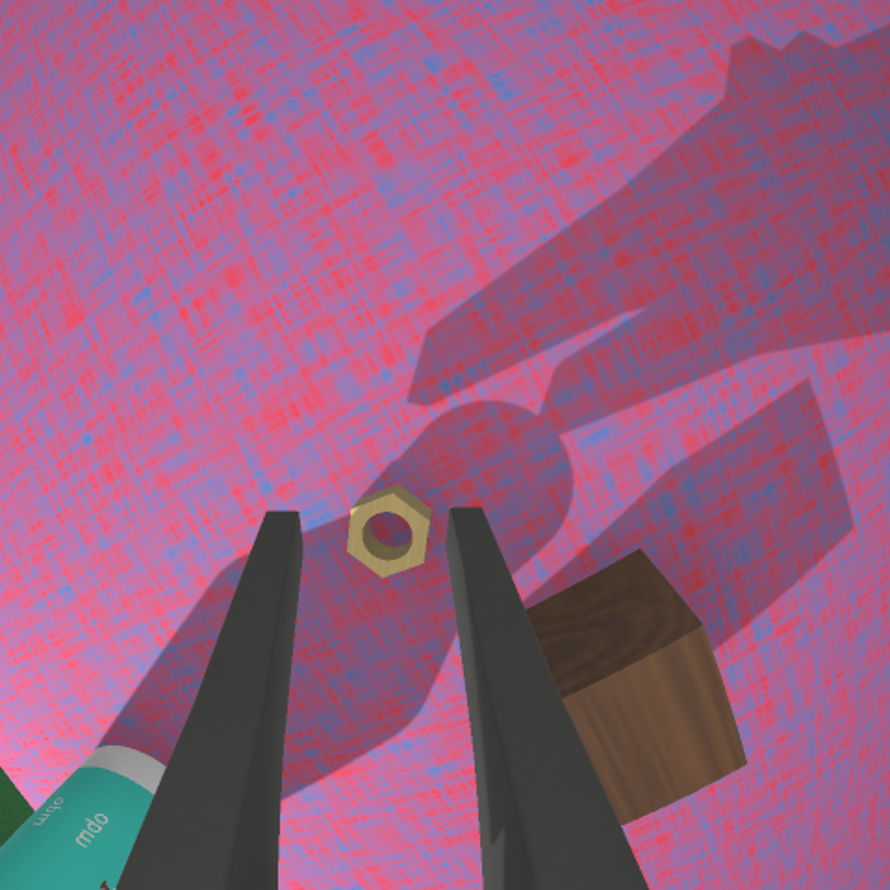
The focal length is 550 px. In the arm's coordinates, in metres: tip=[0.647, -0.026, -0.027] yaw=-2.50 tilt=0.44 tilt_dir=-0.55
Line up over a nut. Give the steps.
Nut: at (384, 553)
Going straight down, the gripper lands at: (386, 507)
Error right in the image ≈ -0.001 m
Error up in the image ≈ -0.014 m
Image right, in the arm's axes = (cos(yaw), sin(yaw)) = (cos(-2.50), sin(-2.50)) = (-0.801, -0.598)
Image up, in the arm's axes = (-sin(yaw), cos(yaw)) = (0.598, -0.801)
Move = error right × image right + error up × image up = -0.001 × (-0.801, -0.598) + (-0.014) × (0.598, -0.801) = (-0.008, 0.012) m
Target = tip + move = (0.647, -0.026) + (-0.008, 0.012) = (0.639, -0.014) m
Length of the move = √((-0.008)² + 0.012²) = 0.014 m
Lined up already (within 0.02 m)? 0.014 < 0.02, so yes
